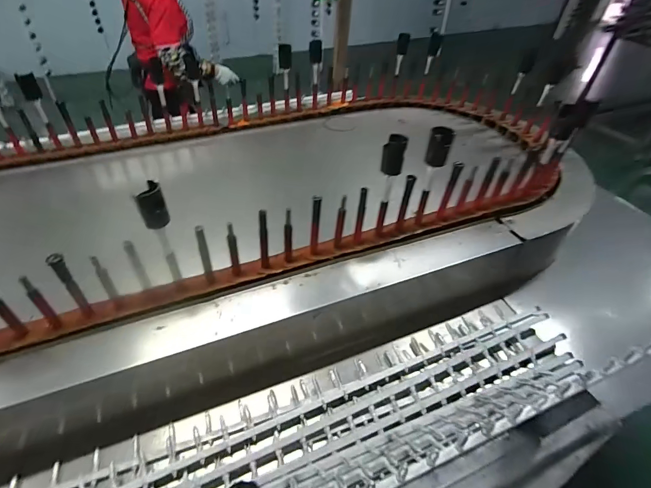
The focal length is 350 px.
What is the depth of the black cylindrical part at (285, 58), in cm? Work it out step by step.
Opposite edges: (284, 43), (284, 70)
True span ≈ 8.5 cm
Span in pixels = 70 - 43 = 27 px
Distance = focal length * true span / span in pixels = 350 * 8.5 / 27 = 110.2 cm
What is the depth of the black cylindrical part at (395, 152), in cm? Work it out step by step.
Opposite edges: (398, 133), (388, 176)
True span ≈ 8.1 cm
Span in pixels = sqrt((398 - 388)^2 + (176 - 133)^2) = 44 px
Distance = focal length * true span / span in pixels = 350 * 8.1 / 44 = 64.4 cm
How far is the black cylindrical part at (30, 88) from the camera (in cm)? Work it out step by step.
Opposite edges: (23, 74), (35, 100)
True span ≈ 8.0 cm
Span in pixels = sqrt((35 - 23)^2 + (100 - 74)^2) = 29 px
Distance = focal length * true span / span in pixels = 350 * 8.0 / 29 = 96.6 cm
